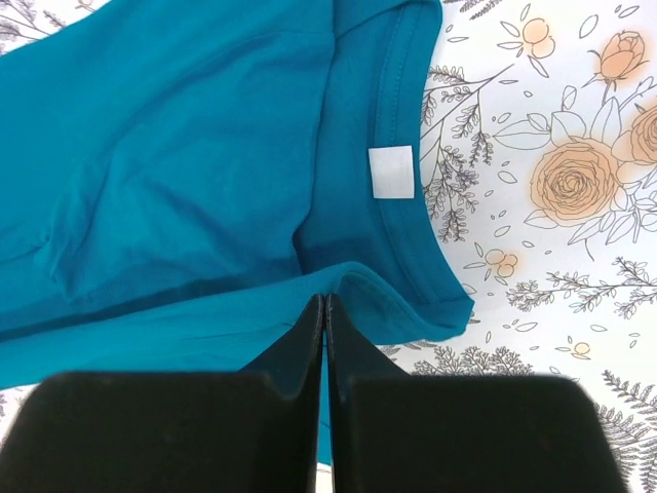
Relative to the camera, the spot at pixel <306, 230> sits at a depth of 22.7 cm.
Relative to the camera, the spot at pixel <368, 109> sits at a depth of 19.9 cm.
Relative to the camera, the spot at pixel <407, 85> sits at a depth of 19.2 cm.
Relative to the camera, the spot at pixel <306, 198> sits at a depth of 21.9 cm.
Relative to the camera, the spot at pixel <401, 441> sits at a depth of 3.0 cm.
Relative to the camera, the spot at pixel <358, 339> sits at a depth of 9.9 cm.
